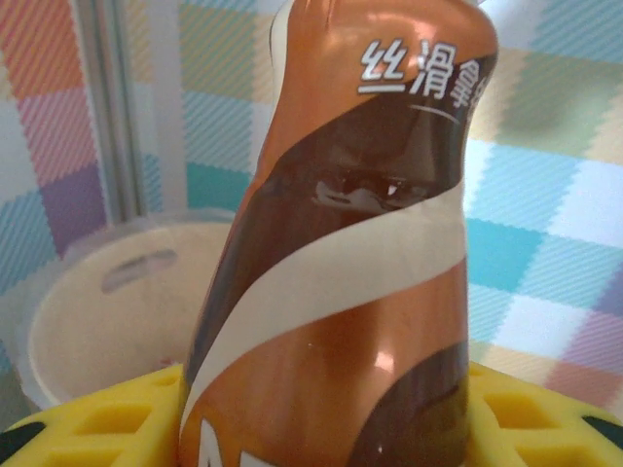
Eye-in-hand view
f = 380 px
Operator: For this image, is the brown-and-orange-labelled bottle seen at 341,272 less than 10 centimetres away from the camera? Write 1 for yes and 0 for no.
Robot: 1
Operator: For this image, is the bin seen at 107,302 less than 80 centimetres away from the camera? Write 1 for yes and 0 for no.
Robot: 1
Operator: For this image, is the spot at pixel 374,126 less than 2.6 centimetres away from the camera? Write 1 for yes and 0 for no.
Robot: 0
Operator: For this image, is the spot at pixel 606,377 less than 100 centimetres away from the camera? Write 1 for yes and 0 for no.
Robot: 1
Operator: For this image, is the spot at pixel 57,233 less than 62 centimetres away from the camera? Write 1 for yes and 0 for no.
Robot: 1
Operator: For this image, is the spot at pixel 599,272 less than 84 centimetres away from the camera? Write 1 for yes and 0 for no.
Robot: 1
